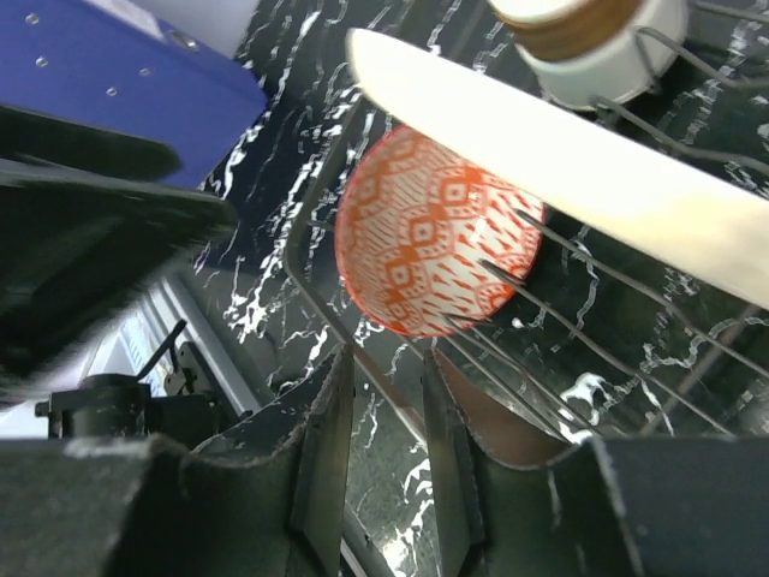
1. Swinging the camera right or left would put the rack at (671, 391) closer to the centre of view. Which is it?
Right.
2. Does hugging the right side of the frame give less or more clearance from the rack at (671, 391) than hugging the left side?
Less.
